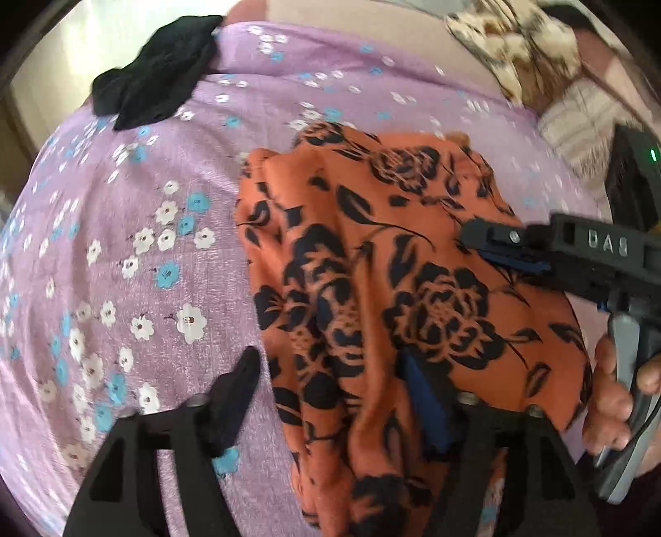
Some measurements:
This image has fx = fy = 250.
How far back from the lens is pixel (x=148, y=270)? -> 15.9 cm
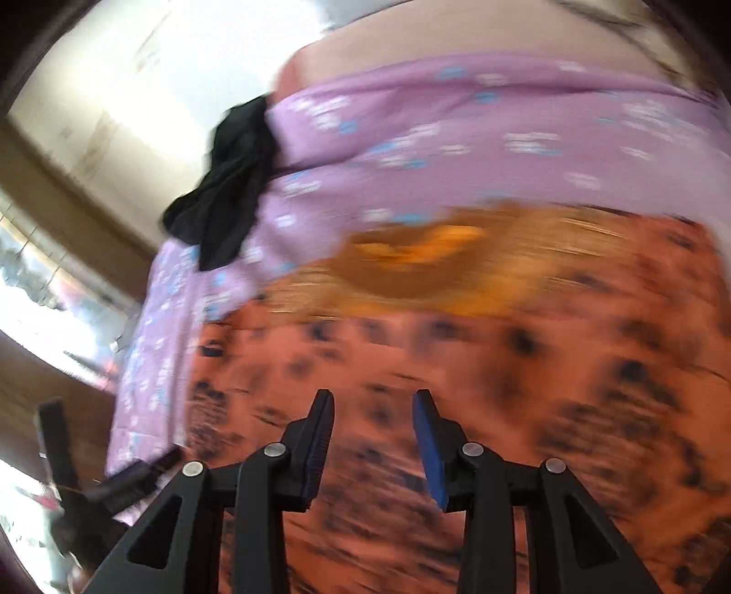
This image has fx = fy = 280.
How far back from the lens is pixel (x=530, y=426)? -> 10.2 cm
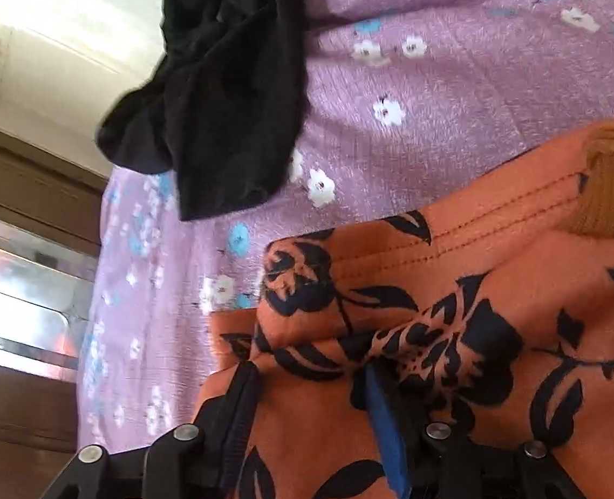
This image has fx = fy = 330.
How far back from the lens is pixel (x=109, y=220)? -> 49.9 cm
